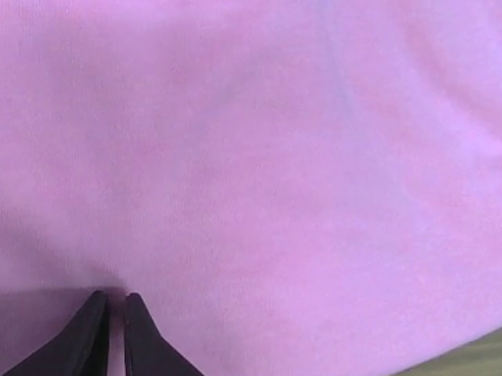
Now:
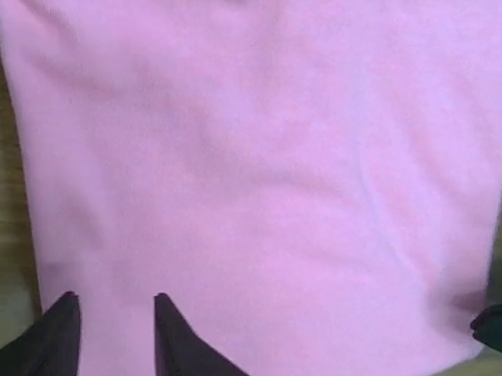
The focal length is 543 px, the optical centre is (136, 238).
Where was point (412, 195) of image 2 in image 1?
[416, 113]
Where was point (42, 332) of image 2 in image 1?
on the gripper
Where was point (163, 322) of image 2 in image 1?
on the gripper
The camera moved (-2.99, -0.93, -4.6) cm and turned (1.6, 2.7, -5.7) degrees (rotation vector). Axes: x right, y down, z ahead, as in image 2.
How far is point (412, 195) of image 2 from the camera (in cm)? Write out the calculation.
Match in image 1: (416, 113)
Lens distortion: small
Without the rotation = (416, 113) rotated by (-1.6, -2.7, 5.7) degrees = (393, 158)
Shift in y = 158 - 195 = -37 px
Pixels from centre = 158 - 238 = -80 px
Depth = (focal length * move down - pixels from centre * move ahead) / shift = (543 * (-0.93) - (-80) * (-4.6)) / (-37) = (-504.99 - 368) / (-37) = -872.99 / (-37) = 23.6 cm
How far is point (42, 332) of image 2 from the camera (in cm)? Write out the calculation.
Match in image 1: it moves with the camera, so can't triangulate
Estimated depth ~ 11.1 cm
